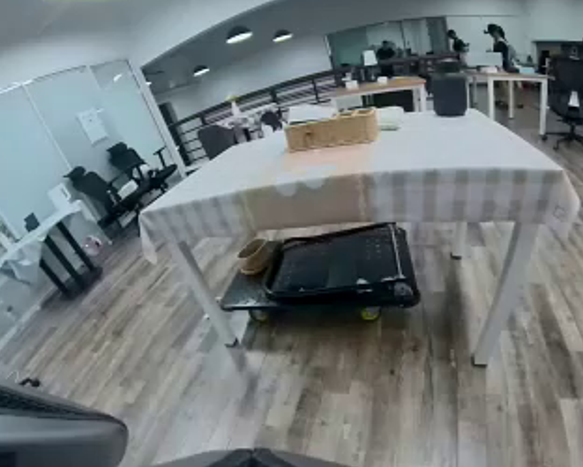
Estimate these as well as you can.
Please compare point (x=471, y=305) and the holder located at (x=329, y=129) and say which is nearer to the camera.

Of the holder located at (x=329, y=129) and point (x=471, y=305), the one nearer the lens is the holder located at (x=329, y=129).

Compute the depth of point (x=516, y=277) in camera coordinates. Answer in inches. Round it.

The distance between the lens and point (x=516, y=277) is 28 in.

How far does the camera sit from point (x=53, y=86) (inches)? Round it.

The range from the camera to point (x=53, y=86) is 116 in.

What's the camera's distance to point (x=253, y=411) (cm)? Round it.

In camera coordinates, point (x=253, y=411) has a depth of 94 cm.

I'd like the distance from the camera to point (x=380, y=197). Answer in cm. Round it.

In camera coordinates, point (x=380, y=197) has a depth of 71 cm.

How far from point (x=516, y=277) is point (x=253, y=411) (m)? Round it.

Going straight from point (x=253, y=411) to point (x=516, y=277) covers 1.02 m.

